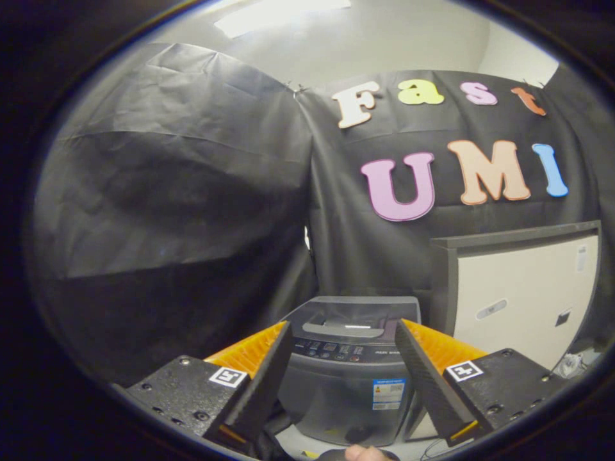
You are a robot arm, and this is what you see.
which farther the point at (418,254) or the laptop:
not visible
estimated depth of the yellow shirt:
no yellow shirt in view
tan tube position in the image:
not in this picture
